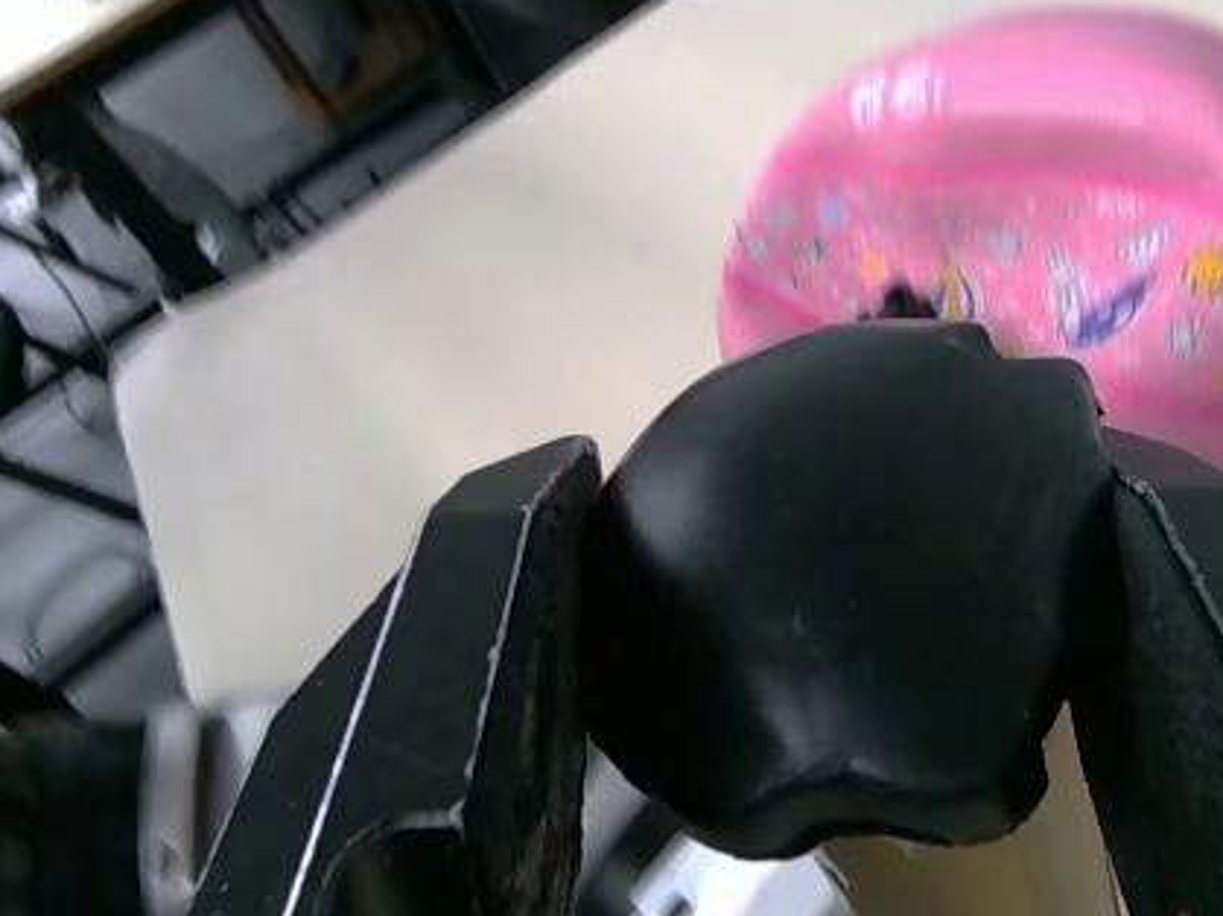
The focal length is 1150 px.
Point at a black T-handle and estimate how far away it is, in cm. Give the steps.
Location: (842, 584)
Edges: (585, 590), (1101, 590)
Size in the image = 1101 - 585 = 516 px
True size ≈ 3.7 cm
Distance from the camera = focal length * true size / size in the image = 1150 * 3.7 / 516 = 8.2 cm
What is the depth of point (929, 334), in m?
0.094
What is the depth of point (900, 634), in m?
0.074
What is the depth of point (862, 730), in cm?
7.1
